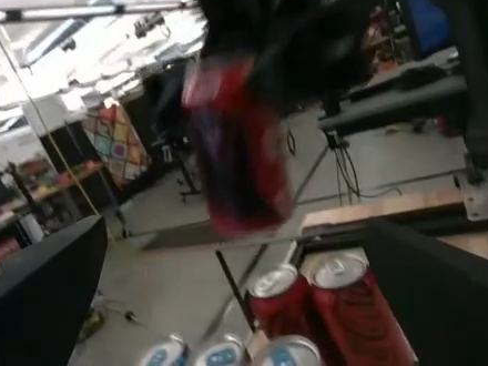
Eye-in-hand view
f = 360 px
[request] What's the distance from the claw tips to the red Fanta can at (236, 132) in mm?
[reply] 137 mm
